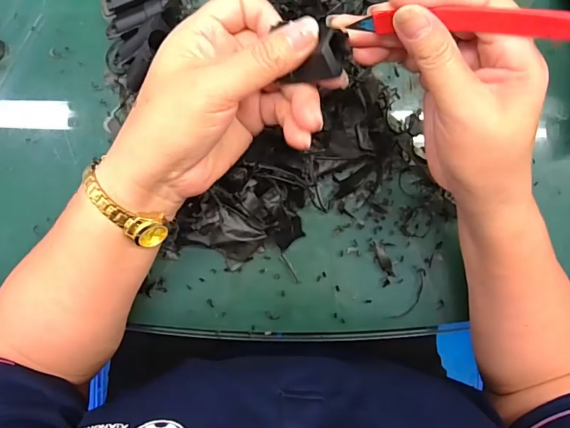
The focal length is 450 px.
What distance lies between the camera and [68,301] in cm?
24.5

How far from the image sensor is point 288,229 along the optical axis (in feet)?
1.064

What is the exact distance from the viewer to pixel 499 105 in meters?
0.188

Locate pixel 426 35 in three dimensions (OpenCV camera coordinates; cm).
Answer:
(6.6, -7.8, 18.3)

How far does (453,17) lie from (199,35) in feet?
0.424

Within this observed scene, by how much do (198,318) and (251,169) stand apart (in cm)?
12.3

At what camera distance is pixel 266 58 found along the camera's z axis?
0.666 feet

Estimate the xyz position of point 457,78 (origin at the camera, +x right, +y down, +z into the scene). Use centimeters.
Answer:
(8.1, -5.8, 18.7)

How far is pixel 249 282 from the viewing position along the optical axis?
33.4 cm

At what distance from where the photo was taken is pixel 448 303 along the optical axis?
34.1cm

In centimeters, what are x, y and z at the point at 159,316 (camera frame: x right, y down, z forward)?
(-9.5, 8.3, 33.3)

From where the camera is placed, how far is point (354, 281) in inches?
13.28

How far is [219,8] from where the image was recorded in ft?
0.720

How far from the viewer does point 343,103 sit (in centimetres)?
32.1
